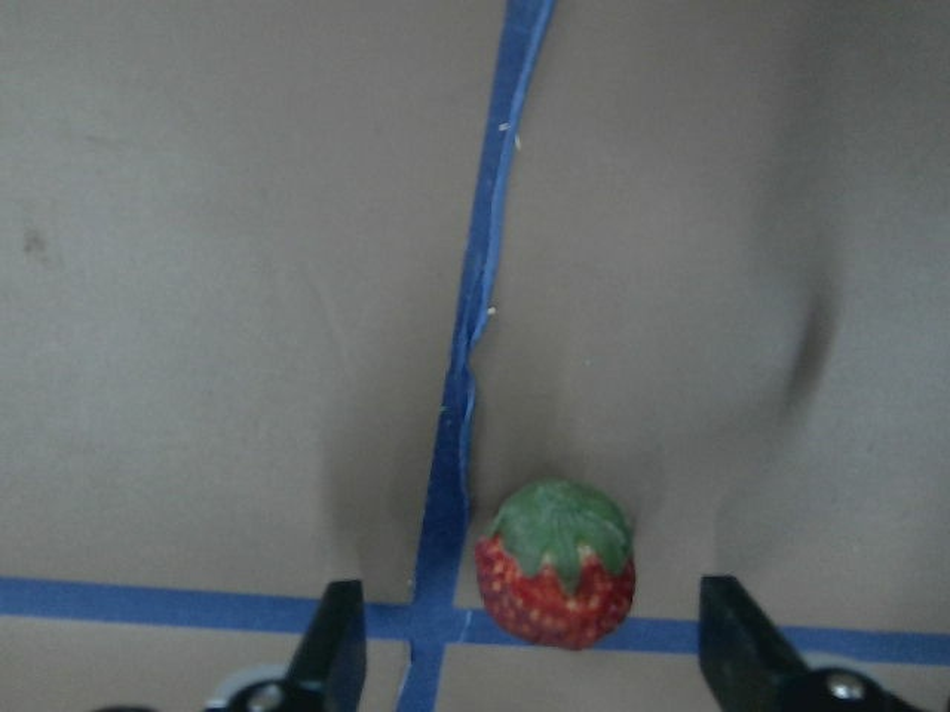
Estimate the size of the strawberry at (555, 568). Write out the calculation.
Physical span ≈ 3.2 cm
Opposite edges: (555, 479), (555, 645)
Span in pixels = 645 − 479 = 166 px
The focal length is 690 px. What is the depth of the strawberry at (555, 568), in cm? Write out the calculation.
Depth = focal length × physical span / span in pixels = 690 × 3.2 / 166 = 13.3 cm
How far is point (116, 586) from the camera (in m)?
0.150
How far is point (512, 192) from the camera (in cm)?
13.1
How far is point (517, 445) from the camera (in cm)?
14.8
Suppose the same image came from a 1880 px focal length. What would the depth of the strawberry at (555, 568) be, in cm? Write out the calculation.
Depth = focal length × physical span / span in pixels = 1880 × 3.2 / 166 = 36.2 cm
